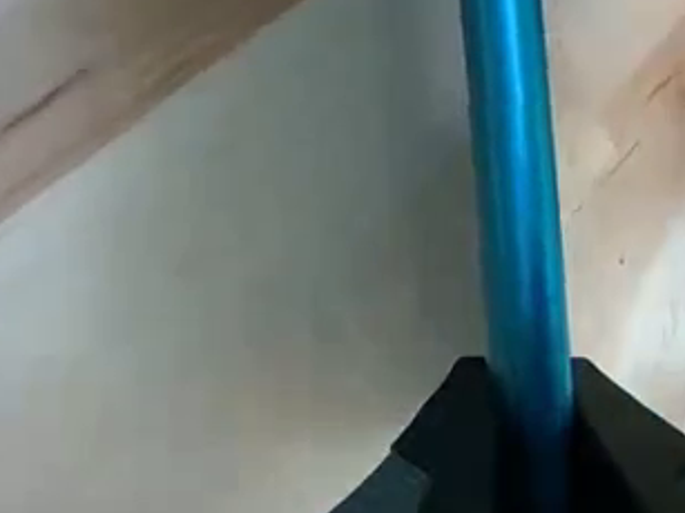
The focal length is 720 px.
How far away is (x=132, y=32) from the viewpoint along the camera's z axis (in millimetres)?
149

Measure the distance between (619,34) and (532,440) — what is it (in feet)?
0.670

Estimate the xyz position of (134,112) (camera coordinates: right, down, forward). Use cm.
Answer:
(-3.9, -2.8, 14.7)

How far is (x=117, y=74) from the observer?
14.6cm

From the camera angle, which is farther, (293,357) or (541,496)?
(293,357)

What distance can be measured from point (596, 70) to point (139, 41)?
151mm

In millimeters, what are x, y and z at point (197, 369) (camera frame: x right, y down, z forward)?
(-28, 23, 151)

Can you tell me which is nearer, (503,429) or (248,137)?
(503,429)

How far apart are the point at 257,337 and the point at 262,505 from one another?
1.38 inches

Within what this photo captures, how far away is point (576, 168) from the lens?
220 millimetres

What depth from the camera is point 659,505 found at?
61mm

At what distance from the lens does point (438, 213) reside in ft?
0.654

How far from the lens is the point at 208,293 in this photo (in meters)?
0.154

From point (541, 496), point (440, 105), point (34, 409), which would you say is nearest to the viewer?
point (541, 496)

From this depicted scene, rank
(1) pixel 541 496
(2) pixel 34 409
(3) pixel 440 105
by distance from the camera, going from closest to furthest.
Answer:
(1) pixel 541 496 → (2) pixel 34 409 → (3) pixel 440 105

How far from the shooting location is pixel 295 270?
0.552 ft

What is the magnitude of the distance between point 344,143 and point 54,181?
6.8 centimetres

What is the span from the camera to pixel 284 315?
165 millimetres

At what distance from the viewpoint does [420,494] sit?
0.065m

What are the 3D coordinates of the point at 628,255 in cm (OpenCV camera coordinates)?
(9.8, 0.0, 23.6)

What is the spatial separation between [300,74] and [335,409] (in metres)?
0.079

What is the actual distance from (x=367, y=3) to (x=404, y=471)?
14.7 cm

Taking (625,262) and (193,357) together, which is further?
(625,262)
